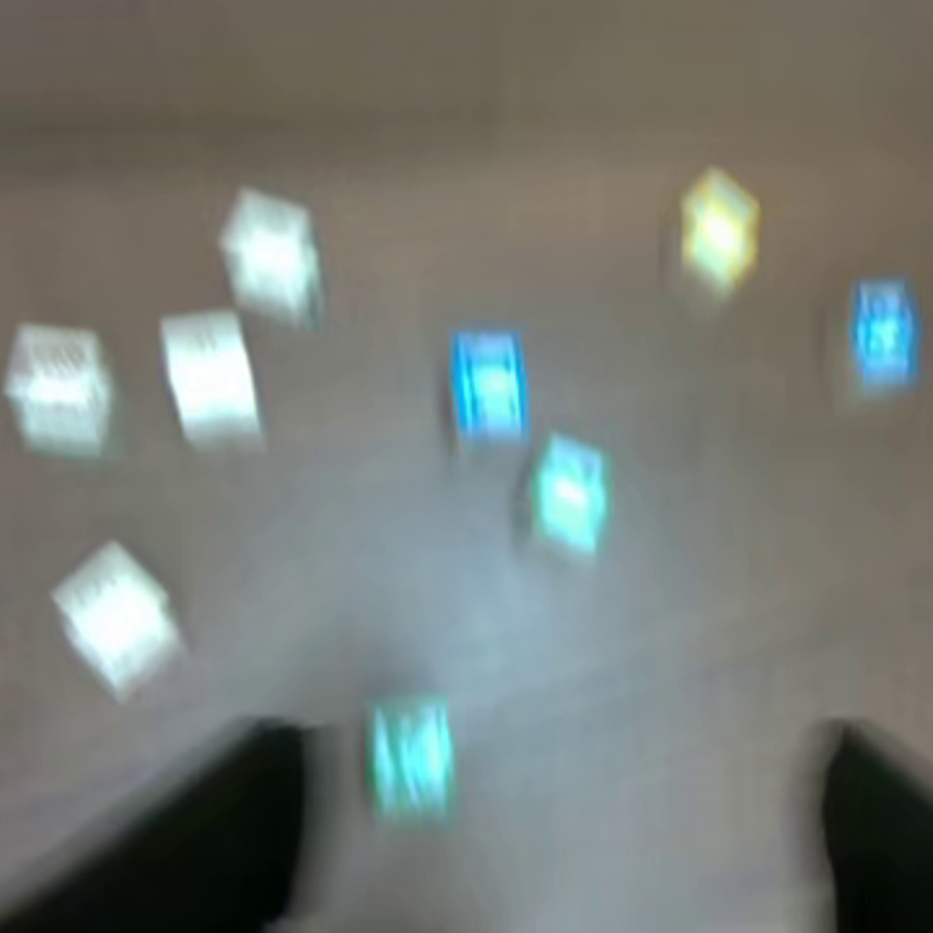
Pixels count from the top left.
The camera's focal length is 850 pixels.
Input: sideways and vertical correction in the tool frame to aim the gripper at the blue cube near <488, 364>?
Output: left: 2.0 cm, down: 4.3 cm
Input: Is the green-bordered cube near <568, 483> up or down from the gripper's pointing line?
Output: down
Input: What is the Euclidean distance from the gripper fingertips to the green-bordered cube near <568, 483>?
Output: ~25.1 cm
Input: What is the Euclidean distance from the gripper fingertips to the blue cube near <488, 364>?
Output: ~26.7 cm
